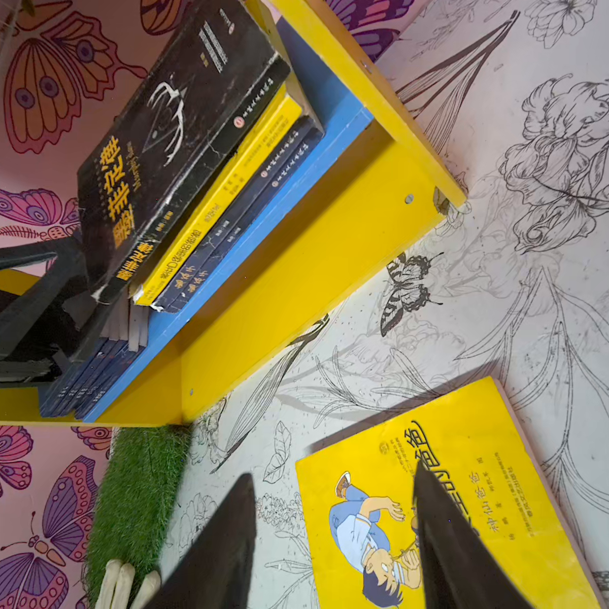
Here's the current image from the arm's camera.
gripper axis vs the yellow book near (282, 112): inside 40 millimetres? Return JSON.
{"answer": false}
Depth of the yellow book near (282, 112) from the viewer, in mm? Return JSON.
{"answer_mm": 203}
